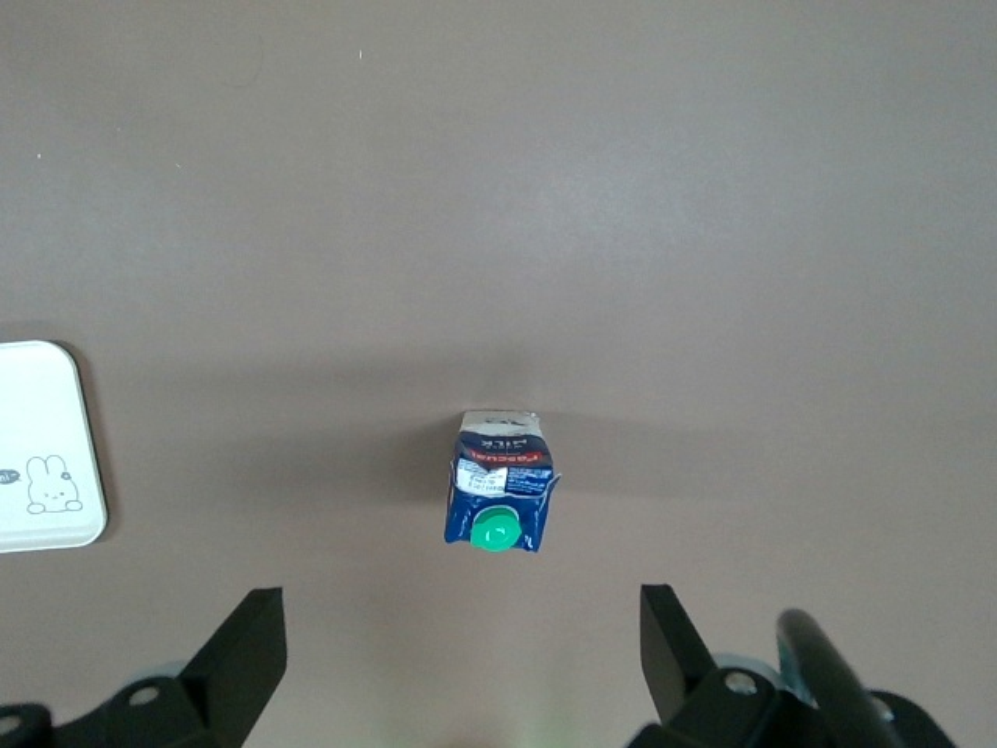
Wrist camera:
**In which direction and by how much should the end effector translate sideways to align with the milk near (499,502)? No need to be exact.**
right by 1 centimeter

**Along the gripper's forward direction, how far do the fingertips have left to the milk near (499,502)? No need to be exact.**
25 centimeters

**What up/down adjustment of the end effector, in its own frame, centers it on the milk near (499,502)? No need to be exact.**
down by 6 centimeters

